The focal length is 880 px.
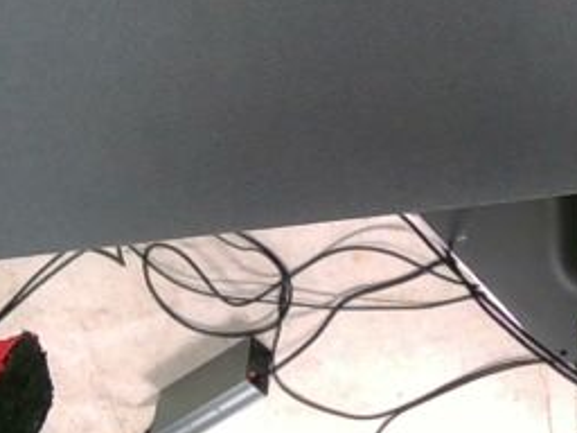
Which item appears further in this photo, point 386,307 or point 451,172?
point 386,307

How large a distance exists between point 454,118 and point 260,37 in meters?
0.047

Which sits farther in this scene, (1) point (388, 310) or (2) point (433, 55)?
(1) point (388, 310)

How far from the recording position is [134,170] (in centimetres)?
20.6

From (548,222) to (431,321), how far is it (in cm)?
52.5

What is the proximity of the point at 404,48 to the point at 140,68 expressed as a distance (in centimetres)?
5.6

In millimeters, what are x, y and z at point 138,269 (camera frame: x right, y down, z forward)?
(-219, 78, 1350)

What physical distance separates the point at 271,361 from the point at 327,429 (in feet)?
0.651

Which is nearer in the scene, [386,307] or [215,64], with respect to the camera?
[215,64]

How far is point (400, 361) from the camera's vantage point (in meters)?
1.431

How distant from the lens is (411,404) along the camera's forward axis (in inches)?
58.70

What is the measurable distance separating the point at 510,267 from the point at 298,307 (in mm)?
516

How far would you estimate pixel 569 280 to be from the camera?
0.921 m

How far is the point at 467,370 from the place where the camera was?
1.438m

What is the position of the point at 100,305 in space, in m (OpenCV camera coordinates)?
(-0.282, 0.134, 1.393)

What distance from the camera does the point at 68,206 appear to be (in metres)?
0.213

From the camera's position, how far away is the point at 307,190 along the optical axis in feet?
0.682

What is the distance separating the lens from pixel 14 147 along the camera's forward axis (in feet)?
0.671

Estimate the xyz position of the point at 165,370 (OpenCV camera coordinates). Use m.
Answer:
(-0.194, 0.249, 1.470)

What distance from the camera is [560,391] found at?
1457mm

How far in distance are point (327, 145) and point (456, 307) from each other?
3.922ft
